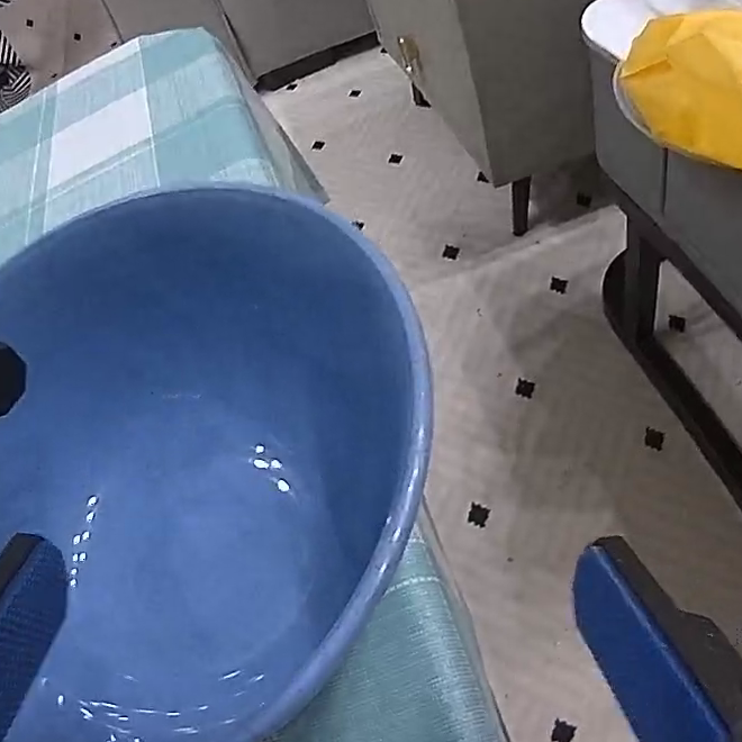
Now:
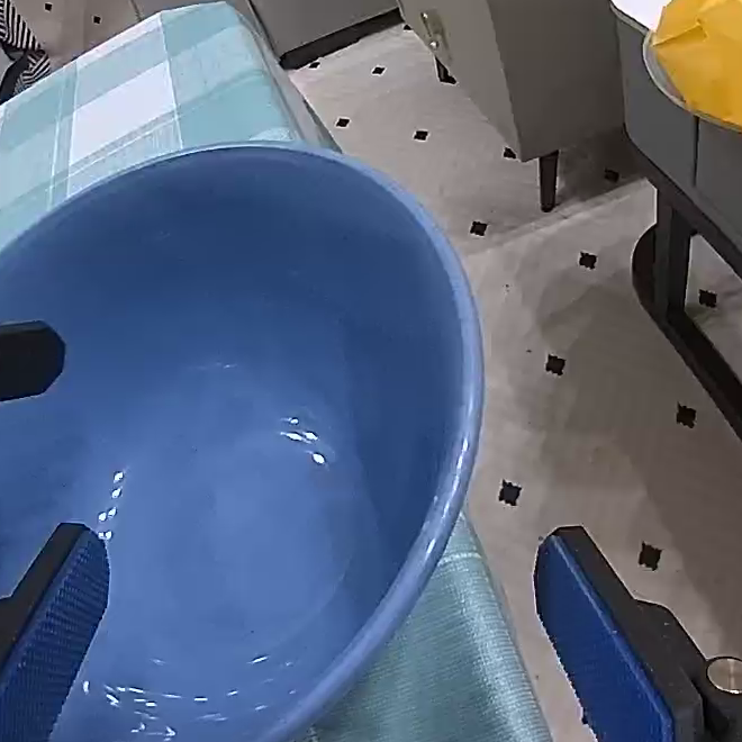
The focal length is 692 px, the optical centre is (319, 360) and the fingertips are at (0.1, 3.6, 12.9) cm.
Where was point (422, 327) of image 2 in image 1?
[377, 360]
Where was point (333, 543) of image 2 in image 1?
[296, 565]
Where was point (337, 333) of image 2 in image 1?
[298, 364]
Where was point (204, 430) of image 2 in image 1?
[169, 453]
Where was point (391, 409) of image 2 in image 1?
[350, 437]
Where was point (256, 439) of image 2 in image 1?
[221, 463]
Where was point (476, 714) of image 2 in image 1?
[433, 729]
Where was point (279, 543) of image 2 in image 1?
[244, 566]
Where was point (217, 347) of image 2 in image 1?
[182, 374]
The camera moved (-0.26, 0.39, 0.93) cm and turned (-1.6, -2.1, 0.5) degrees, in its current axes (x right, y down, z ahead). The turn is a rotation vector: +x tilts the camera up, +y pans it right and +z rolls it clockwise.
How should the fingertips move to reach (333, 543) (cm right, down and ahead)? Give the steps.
Same point in image 1: (296, 565)
Lens distortion: small
Corrected for the turn = (296, 565) rotated by (1.6, 2.1, -0.5) degrees = (323, 544)
Parallax in x = 323 - 333 = -10 px
Pixels from centre = 323 - 319 = 4 px
Depth = (focal length × move right - pixels from centre × move ahead) / parallax = (692 × (-0.26) - 4 × 0.93) / (-10) = (-179.92 - 3.72) / (-10) = -183.64 / (-10) = 18.4 cm
Right of the camera = (x - centre x) × depth / focal length = (333 - 319) × 18.4 / 692 = 0.4 cm
Down from the camera = (y - centre y) × depth / focal length = (543 - 360) × 18.4 / 692 = 4.9 cm
From the fingertips = (right, down, depth) - fingertips = (0.4, 4.9, 18.4) - (0.1, 3.6, 12.9) = (0.3, 1.3, 5.5) cm
Is that point where the fingertips would close? no
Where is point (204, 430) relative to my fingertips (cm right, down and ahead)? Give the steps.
Same point in image 1: (169, 453)
Lens distortion: small
Corrected for the turn = (169, 453) rotated by (1.6, 2.1, -0.5) degrees = (197, 434)
Parallax in x = 197 - 204 = -7 px, too small to triangulate
Depth by eye ≈ 21.2 cm
Right of the camera = (x - centre x) × depth / focal length = (204 - 319) × 21.2 / 692 = -3.5 cm
Down from the camera = (y - centre y) × depth / focal length = (430 - 360) × 21.2 / 692 = 2.1 cm
From the fingertips = (right, down, depth) - fingertips = (-3.5, 2.1, 21.2) - (0.1, 3.6, 12.9) = (-3.6, -1.5, 8.3) cm
Is that point where the fingertips would close? no
